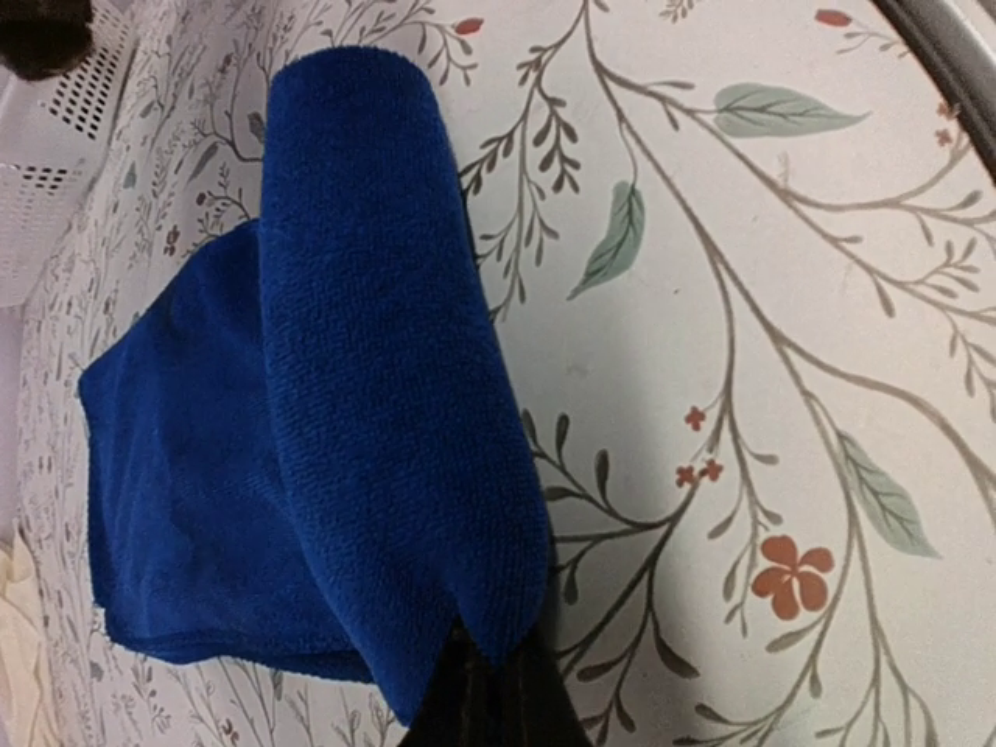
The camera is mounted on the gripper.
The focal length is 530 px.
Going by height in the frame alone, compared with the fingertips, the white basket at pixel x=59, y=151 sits higher.
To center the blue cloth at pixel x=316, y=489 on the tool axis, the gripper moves 0.033 m to the left and 0.026 m up.
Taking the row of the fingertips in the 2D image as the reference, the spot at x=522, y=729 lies below it.
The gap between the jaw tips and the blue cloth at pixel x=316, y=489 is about 0.044 m.
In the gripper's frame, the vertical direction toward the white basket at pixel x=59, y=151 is up.
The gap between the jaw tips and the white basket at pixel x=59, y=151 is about 0.435 m.
